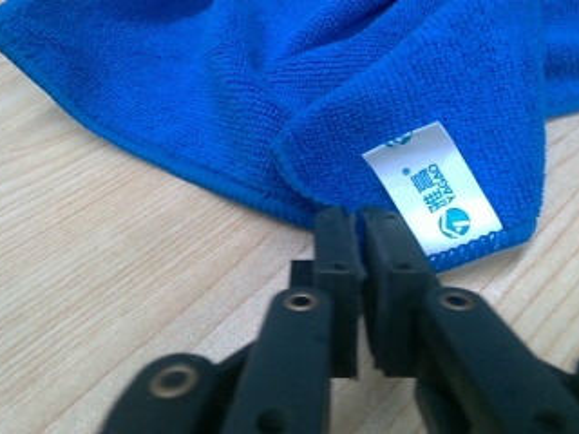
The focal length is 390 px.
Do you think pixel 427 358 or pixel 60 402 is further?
pixel 60 402

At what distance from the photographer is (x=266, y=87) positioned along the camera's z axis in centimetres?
14.1

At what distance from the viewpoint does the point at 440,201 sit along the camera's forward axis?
3.93 inches

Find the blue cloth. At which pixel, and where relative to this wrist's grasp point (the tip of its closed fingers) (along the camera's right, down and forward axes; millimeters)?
(227, 100), offset (-39, -49, 28)

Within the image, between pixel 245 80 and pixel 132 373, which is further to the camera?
pixel 245 80

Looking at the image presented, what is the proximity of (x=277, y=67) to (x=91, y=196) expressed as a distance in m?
0.082

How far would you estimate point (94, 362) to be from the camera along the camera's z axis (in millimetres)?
113

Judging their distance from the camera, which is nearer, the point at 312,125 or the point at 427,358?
the point at 427,358

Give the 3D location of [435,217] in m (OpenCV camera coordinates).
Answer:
(0.037, 0.000, 0.097)

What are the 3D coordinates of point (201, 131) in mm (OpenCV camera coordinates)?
(-31, -31, 144)

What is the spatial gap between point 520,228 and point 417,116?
0.046 meters

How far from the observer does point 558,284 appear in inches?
4.09

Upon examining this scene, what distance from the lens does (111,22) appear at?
164 millimetres

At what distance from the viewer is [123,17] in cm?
16.7

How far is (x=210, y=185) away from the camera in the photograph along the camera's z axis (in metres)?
0.135

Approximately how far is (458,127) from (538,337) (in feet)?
0.212

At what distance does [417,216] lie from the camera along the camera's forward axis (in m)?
0.098

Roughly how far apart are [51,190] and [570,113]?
0.187 metres
